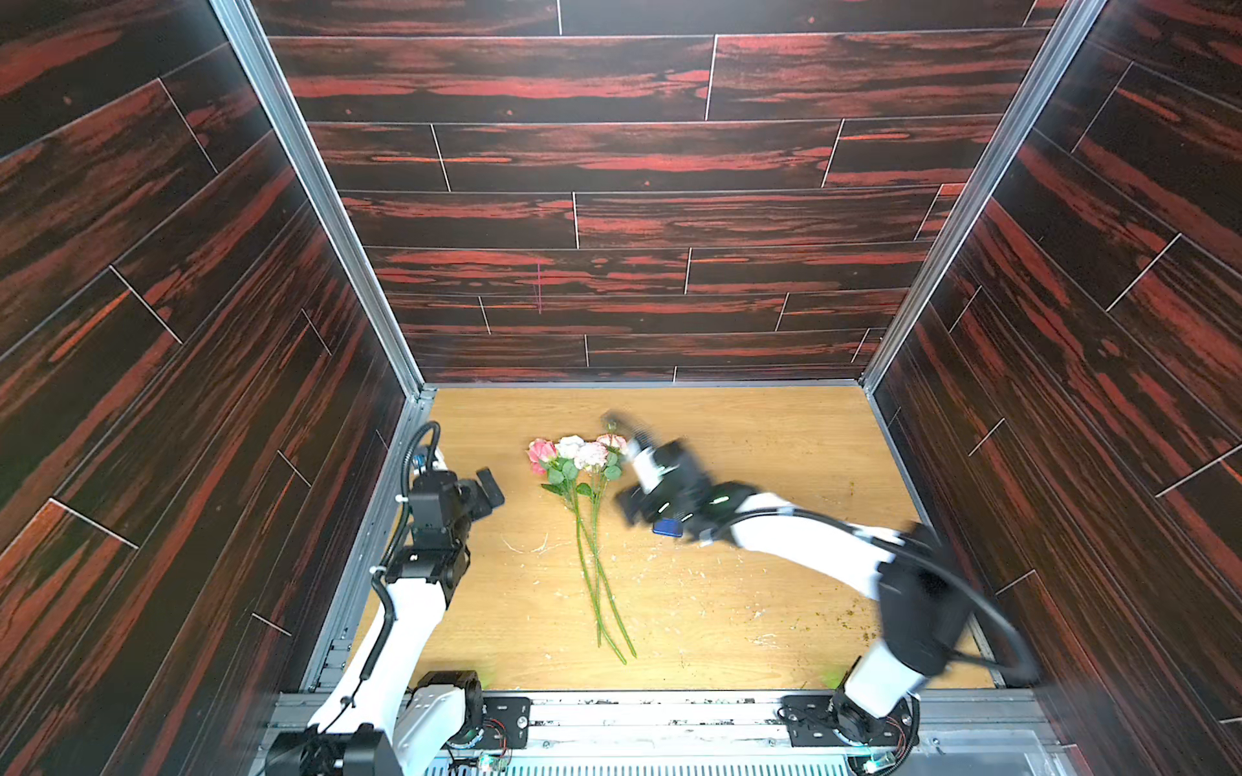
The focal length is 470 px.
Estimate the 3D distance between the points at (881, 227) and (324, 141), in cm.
102.1
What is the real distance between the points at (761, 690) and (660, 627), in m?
0.191
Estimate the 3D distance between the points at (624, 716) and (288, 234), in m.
0.973
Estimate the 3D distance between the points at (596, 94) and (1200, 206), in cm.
77.9
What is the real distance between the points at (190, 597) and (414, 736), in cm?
37.0
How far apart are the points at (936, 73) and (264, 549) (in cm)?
127.2
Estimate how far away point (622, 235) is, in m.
0.927
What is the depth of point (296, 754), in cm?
38.8
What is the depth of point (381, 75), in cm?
73.3
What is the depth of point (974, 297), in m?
0.888
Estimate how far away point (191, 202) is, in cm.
61.6
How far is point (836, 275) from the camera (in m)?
1.001
